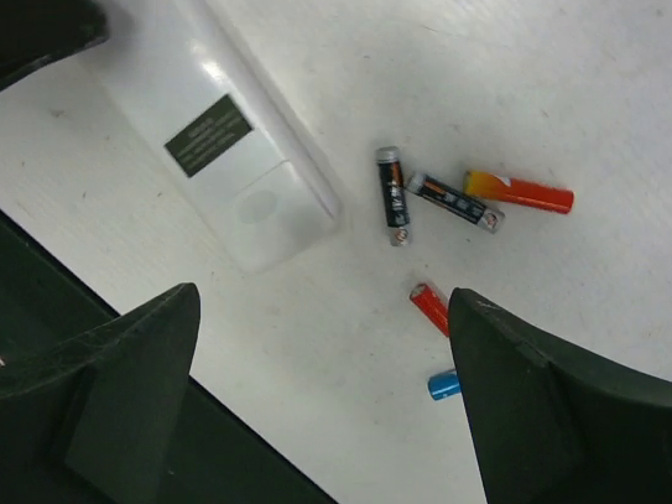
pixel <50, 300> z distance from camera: 10.3 inches
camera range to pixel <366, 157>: 8.1 inches
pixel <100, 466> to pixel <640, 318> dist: 8.7 inches
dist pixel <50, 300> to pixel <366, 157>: 7.5 inches
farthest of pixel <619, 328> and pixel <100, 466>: Pixel <619, 328>
